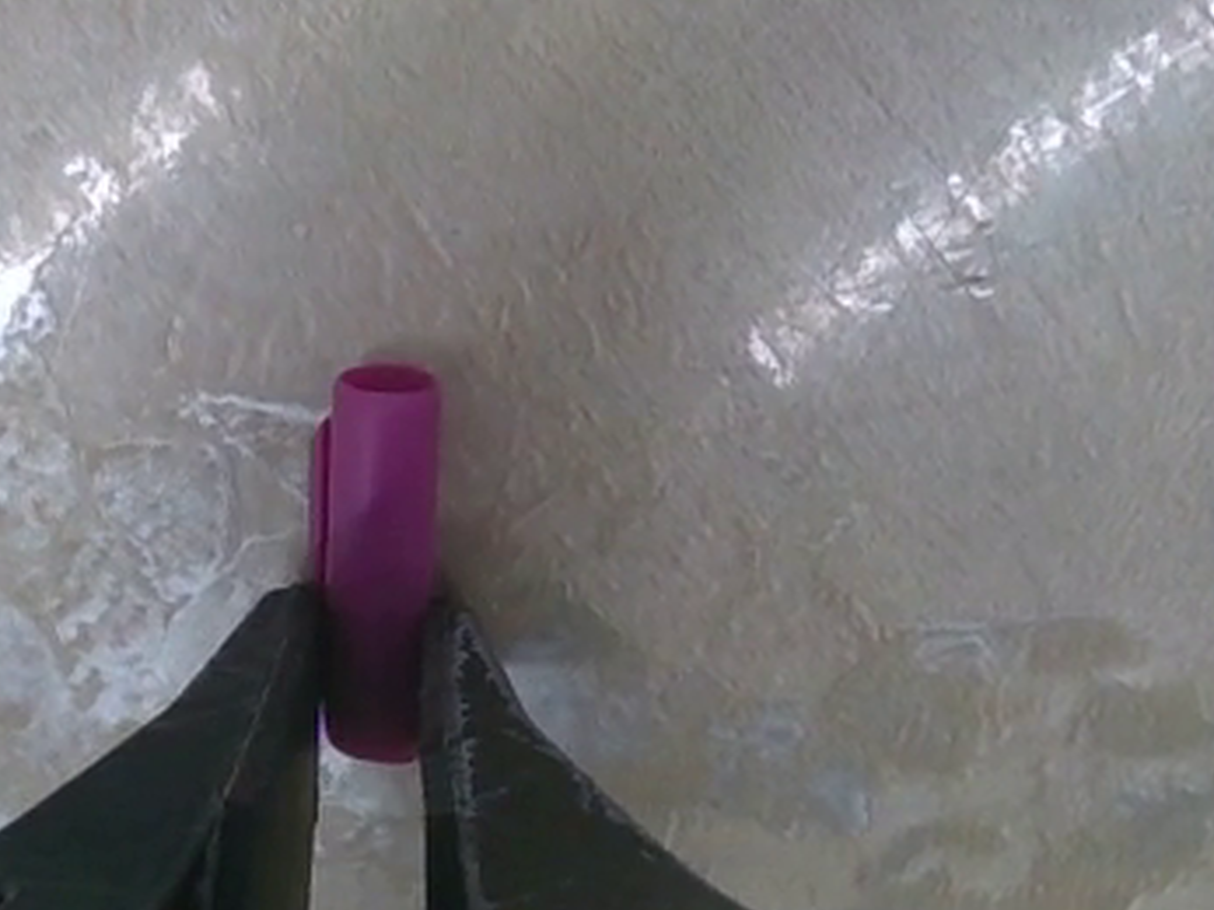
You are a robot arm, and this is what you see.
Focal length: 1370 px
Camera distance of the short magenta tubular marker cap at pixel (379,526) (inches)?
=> Around 5 in.
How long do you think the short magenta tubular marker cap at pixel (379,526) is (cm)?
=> Around 4 cm.
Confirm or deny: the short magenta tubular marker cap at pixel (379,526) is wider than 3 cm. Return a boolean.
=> False
